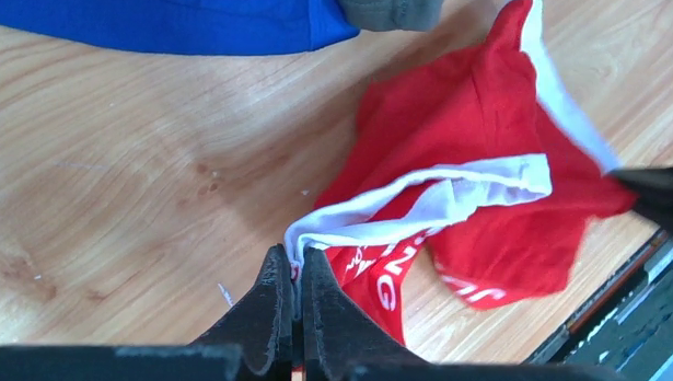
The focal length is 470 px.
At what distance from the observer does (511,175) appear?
23.1 cm

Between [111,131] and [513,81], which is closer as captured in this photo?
[111,131]

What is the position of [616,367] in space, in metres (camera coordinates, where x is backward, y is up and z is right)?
(-0.459, -0.167, 0.264)

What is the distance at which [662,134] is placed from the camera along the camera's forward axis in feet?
1.359

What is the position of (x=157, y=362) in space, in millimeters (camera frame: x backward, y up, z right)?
(-33, -12, -13)

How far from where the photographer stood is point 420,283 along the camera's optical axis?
316 mm

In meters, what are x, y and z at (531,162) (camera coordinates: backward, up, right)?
(-0.233, 0.013, 0.093)

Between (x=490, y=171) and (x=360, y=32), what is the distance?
0.315 feet

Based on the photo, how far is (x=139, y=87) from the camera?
0.207m

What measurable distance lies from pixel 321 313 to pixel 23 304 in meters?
0.177

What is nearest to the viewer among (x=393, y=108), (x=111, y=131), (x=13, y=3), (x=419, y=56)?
(x=13, y=3)

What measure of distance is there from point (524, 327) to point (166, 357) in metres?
0.393

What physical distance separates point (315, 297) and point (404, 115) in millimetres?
167

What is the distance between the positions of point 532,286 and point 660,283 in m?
0.261

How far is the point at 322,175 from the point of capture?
10.32 inches

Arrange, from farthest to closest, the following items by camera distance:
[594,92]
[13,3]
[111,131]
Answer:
[594,92]
[111,131]
[13,3]

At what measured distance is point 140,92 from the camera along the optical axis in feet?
0.680

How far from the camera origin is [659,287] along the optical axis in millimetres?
469

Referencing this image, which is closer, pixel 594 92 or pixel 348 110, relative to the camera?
pixel 348 110

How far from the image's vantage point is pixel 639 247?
43.6 centimetres

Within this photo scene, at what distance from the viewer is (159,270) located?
228 mm

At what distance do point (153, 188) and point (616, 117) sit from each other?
0.345 metres

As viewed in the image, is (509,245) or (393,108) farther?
(509,245)
